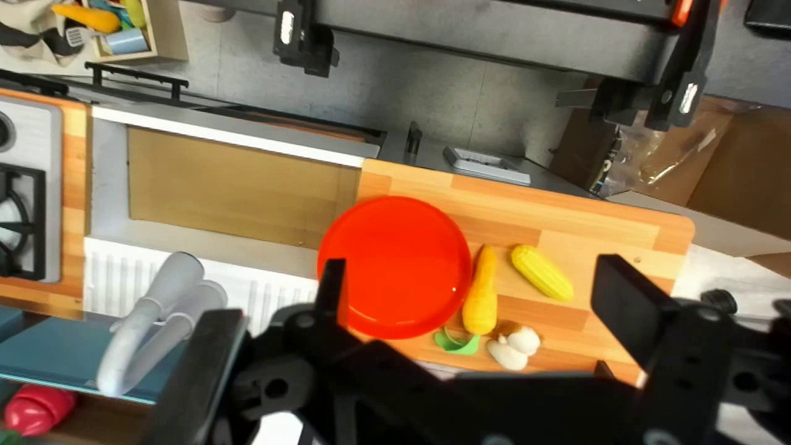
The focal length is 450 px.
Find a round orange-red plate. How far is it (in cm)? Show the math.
Location: (396, 266)
Edge pixels: (364, 201), (427, 333)
Size in pixels = √((427 − 364)² + (333 − 201)²) = 146 px
Real size ≈ 18.4 cm
Distance = focal length × real size / size in pixels = 450 × 18.4 / 146 = 56.7 cm
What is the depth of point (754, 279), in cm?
129.4
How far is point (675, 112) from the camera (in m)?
0.324
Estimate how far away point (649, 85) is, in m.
0.358
